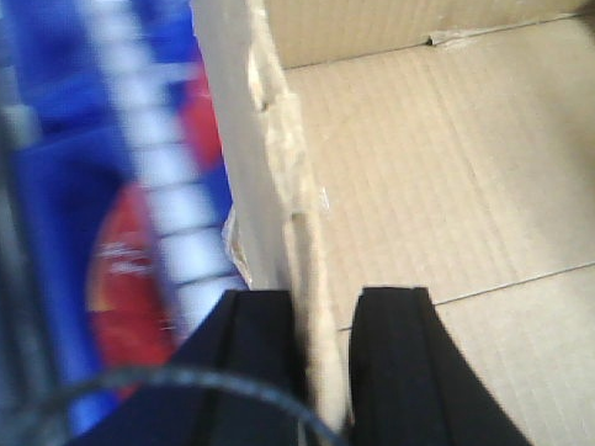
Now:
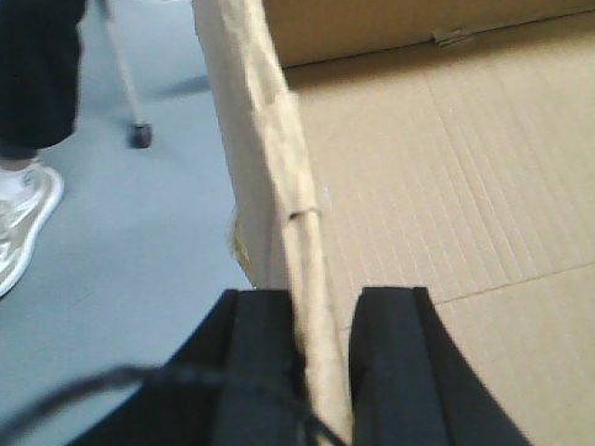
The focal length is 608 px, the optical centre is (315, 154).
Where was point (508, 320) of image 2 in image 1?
[506, 322]
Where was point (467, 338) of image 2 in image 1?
[466, 339]
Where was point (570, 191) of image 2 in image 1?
[569, 193]
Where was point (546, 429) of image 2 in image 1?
[544, 430]
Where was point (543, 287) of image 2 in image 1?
[542, 289]
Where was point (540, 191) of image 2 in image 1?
[538, 193]
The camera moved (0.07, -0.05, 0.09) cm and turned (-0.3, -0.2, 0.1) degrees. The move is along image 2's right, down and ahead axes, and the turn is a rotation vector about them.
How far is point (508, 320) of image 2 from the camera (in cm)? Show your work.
Match in image 1: (506, 322)
Lens distortion: small
Corrected for the turn = (506, 322) rotated by (0.3, 0.2, -0.1) degrees = (508, 318)
Parallax in y = 318 - 320 = -2 px, too small to triangulate
Depth: about 29.2 cm
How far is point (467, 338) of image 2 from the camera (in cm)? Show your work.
Match in image 1: (466, 339)
Lens distortion: small
Corrected for the turn = (466, 339) rotated by (0.3, 0.2, -0.1) degrees = (468, 335)
Parallax in y = 335 - 338 = -3 px, too small to triangulate
Depth: about 29.4 cm
